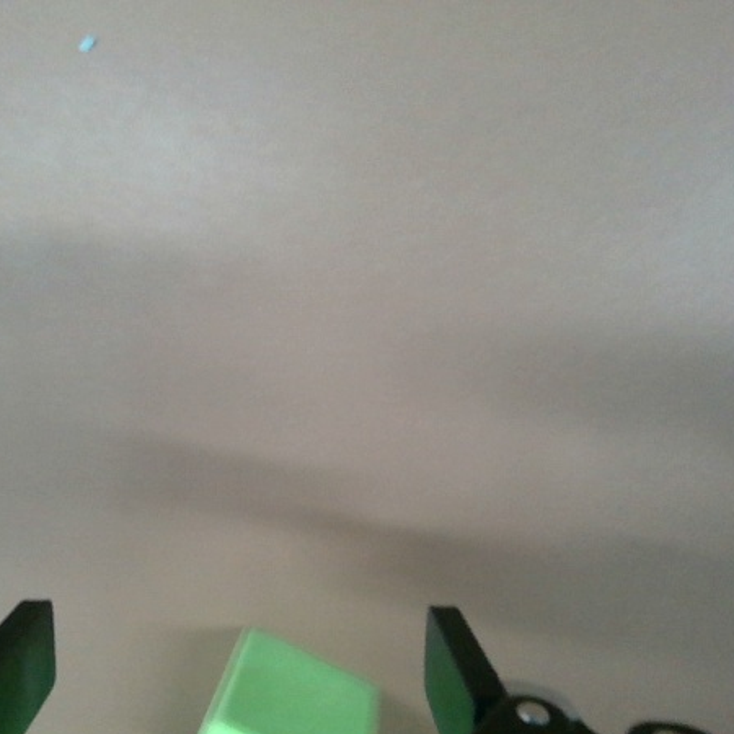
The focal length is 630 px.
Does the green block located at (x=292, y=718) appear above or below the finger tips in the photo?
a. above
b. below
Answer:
b.
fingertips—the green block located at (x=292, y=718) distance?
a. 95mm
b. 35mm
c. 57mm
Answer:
a.
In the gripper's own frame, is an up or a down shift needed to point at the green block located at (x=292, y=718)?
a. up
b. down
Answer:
b.
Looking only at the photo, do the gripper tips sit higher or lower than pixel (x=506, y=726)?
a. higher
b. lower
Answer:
a.
